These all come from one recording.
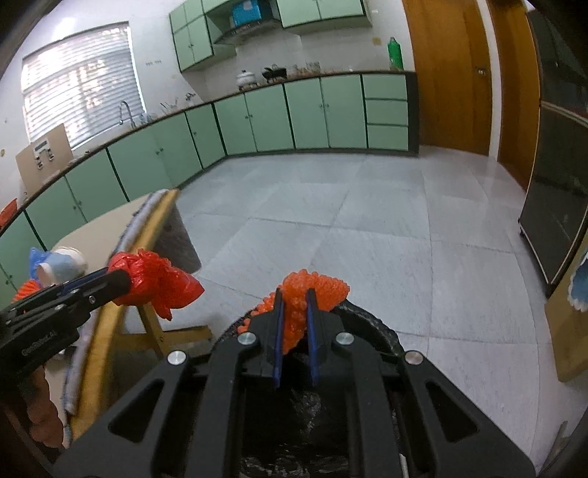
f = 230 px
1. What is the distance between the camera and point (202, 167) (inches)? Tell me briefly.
Roughly 86.4 inches.
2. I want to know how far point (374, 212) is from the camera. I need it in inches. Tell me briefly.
It's about 43.8 inches away.
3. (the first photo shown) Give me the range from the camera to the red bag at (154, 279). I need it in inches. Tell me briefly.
Maybe 5.9 inches.
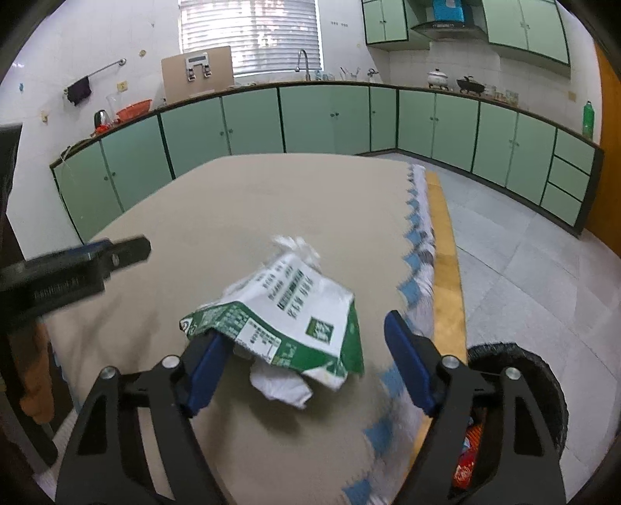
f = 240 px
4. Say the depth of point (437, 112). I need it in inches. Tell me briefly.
I'd say 66.2 inches.
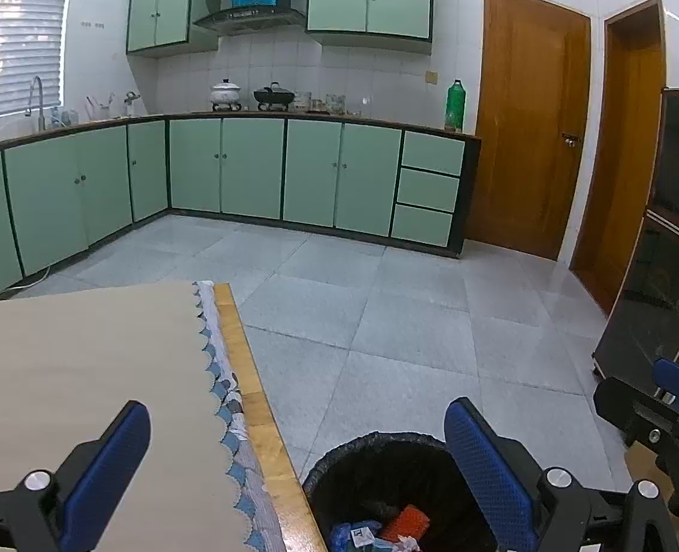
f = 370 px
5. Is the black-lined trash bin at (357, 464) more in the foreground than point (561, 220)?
yes
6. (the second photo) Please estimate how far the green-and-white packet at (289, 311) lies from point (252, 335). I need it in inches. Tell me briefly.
Just about 1.0 inches.
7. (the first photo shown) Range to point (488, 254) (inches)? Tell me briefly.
Somewhere near 28.4 inches.
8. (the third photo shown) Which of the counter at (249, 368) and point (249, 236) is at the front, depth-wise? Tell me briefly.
The counter at (249, 368) is in front.
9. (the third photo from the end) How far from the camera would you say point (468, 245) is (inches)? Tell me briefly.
Roughly 31.3 inches.
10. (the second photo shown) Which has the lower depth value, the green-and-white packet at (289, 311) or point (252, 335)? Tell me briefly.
Should be point (252, 335).
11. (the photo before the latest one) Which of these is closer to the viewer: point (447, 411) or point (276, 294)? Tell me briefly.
It's point (447, 411).
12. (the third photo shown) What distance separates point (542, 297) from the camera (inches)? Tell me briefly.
Maybe 74.4 inches.
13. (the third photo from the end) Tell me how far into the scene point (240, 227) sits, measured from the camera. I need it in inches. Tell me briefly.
Point (240, 227) sits about 48.4 inches away.
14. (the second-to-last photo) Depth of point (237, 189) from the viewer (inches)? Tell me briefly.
Approximately 14.4 inches.
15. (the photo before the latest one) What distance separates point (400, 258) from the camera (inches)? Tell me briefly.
About 7.8 inches.
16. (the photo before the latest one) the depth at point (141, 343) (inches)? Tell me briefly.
5.7 inches or so.
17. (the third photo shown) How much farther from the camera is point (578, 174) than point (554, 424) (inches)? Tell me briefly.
Depth difference is 50.2 inches.
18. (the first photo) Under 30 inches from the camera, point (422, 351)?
yes
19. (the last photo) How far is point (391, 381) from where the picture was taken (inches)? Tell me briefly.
Roughly 45.8 inches from the viewpoint.
